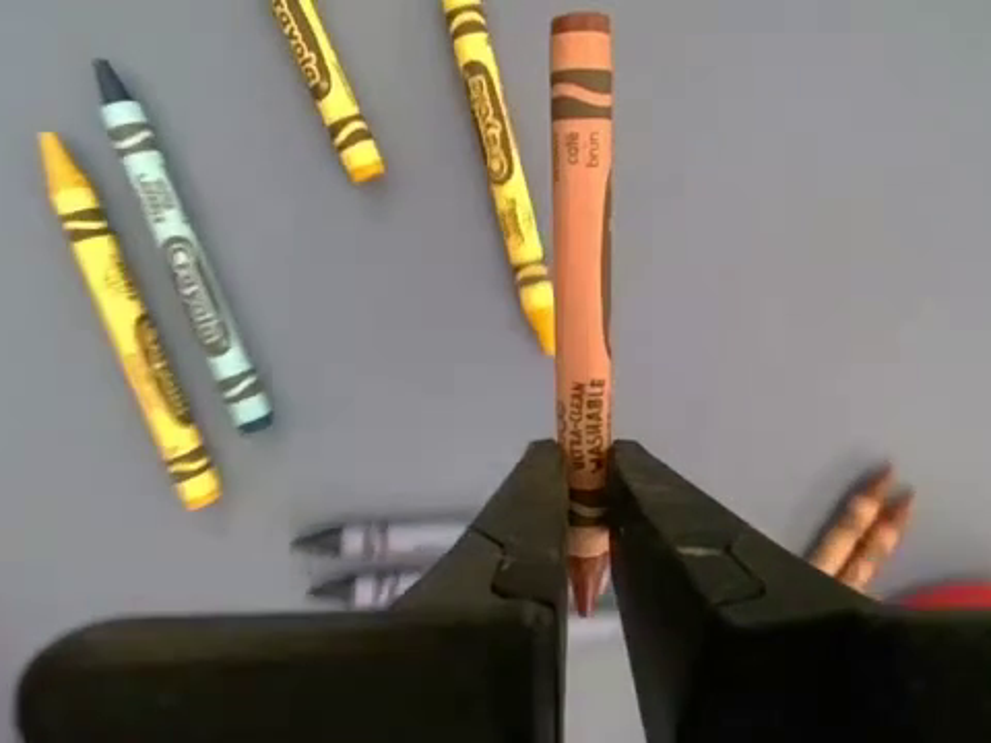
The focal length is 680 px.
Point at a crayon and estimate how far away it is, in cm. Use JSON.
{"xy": [133, 333], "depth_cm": 15.6}
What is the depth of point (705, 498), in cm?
8.4
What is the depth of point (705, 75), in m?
0.175
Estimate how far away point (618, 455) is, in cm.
10.0
